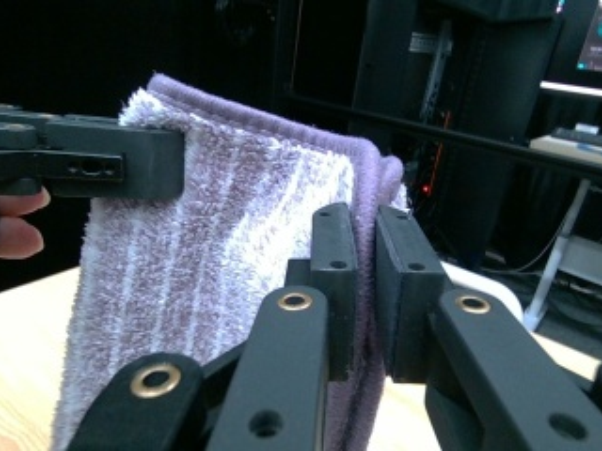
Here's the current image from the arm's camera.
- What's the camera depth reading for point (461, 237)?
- Approx. 177.6 centimeters
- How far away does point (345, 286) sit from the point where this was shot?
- Approx. 7.7 centimeters
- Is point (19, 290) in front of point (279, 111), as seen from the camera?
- Yes
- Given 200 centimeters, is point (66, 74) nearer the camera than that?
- Yes
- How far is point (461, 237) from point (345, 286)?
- Approx. 184.1 centimeters
